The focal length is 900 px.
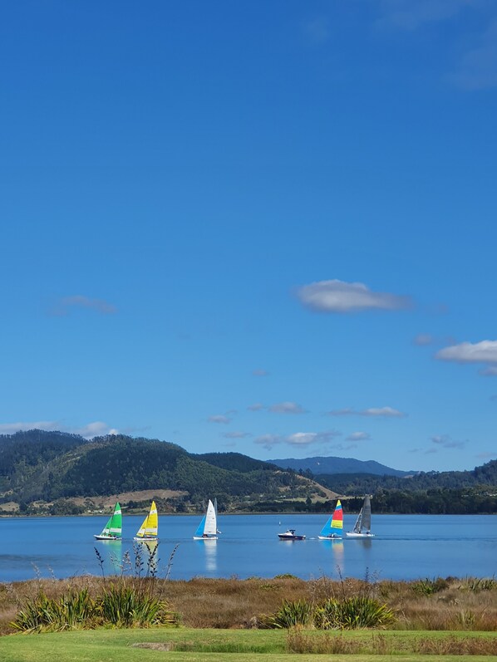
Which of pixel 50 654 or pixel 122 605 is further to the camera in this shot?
pixel 122 605

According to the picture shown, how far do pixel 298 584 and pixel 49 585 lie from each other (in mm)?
9140

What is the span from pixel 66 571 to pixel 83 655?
64.6 meters

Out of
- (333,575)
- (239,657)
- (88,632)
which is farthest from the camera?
(333,575)

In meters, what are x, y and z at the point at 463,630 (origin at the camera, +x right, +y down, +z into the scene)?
(4.62, 6.43, 19.39)

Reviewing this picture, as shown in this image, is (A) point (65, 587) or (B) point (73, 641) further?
(A) point (65, 587)

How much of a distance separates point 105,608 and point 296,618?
4238 millimetres

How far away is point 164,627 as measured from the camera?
19891 millimetres

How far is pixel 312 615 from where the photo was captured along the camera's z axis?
2045 centimetres

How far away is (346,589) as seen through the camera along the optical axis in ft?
92.3

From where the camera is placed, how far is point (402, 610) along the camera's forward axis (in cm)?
2358

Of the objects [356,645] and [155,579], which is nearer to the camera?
[356,645]

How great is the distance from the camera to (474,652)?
14.9m

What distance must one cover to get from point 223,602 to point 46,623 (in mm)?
8182

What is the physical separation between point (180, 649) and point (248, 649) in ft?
3.92

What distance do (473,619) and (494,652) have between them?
5.38 m

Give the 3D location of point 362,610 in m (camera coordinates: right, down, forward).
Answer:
(2.59, 6.33, 20.47)

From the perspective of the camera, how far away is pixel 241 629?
2042 cm

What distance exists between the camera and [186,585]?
33344mm

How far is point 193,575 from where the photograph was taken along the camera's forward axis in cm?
7125

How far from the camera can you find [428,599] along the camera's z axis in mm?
27656

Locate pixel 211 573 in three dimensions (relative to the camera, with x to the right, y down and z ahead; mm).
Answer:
(-3014, 19777, 73562)

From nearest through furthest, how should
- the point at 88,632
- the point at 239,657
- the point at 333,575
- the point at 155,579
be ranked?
the point at 239,657
the point at 88,632
the point at 155,579
the point at 333,575
